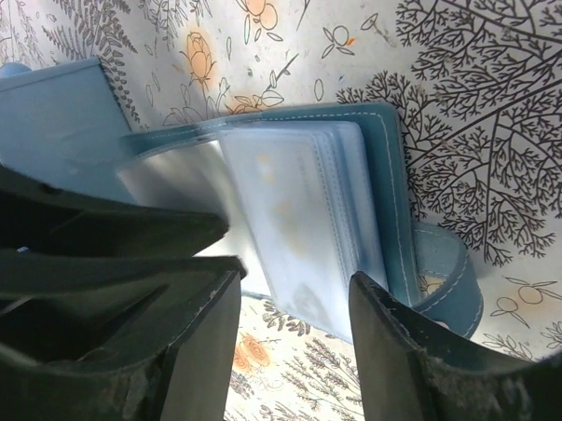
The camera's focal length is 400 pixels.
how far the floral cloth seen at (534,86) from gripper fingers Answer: About 0.095 metres
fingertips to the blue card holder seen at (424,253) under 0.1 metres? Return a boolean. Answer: True
